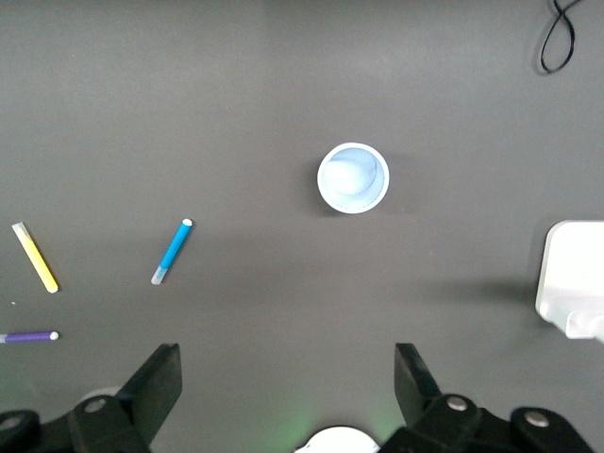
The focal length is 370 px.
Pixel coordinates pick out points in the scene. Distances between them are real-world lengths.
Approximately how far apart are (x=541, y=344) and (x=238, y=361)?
533 millimetres

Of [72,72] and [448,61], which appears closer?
[448,61]

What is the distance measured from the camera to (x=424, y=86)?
0.522m

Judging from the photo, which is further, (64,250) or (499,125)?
(64,250)

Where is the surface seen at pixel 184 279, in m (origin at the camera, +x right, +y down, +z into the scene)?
(-0.208, 0.090, 0.633)

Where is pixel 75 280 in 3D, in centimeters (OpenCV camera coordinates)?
(-40.9, 9.5, 64.9)

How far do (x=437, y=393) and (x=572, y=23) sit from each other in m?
0.589

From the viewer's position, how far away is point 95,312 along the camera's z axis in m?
0.664

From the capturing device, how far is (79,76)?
550 millimetres

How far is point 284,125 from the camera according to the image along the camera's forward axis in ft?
1.805

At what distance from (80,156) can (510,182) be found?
676 millimetres

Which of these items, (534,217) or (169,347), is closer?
(169,347)

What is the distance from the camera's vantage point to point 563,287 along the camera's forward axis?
0.572 metres

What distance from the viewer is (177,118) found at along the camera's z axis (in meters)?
0.558

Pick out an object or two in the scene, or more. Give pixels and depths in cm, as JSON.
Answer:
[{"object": "pale blue cup", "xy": [353, 178], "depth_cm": 55.6}, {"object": "blue marker", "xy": [173, 250], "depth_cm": 60.8}]

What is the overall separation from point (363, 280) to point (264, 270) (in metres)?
0.167

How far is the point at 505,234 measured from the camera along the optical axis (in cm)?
57.3

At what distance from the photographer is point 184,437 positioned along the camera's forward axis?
2.400 feet
